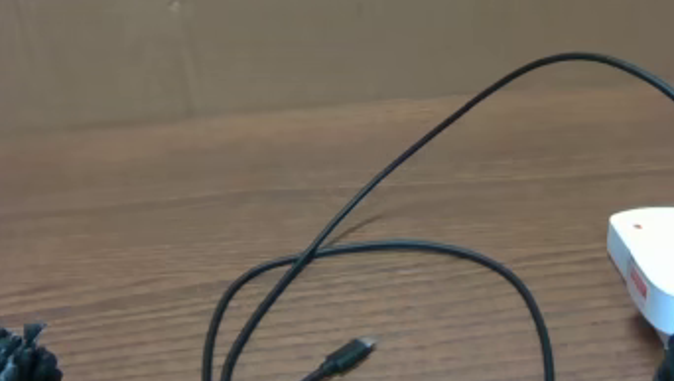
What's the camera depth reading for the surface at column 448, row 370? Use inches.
13.2 inches

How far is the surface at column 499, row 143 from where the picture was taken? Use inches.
21.0 inches

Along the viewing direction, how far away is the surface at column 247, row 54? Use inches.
24.1 inches

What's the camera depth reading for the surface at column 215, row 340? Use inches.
14.6 inches

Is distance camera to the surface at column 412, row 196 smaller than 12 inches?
no

